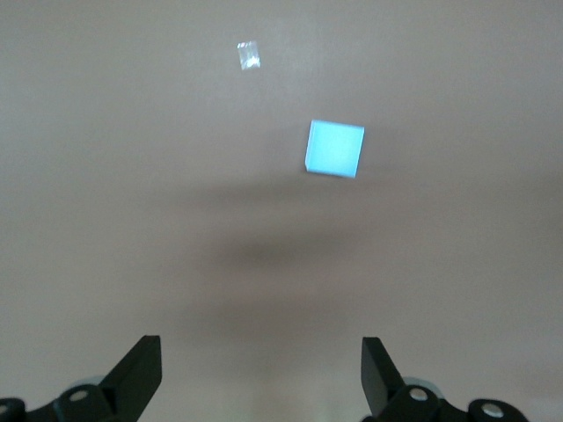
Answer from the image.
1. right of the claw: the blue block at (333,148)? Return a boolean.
true
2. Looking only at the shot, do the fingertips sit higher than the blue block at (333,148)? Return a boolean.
False.
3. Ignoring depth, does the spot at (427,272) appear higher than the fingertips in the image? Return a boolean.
True.
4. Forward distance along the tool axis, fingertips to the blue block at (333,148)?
Roughly 29.1 centimeters ahead of the tips.
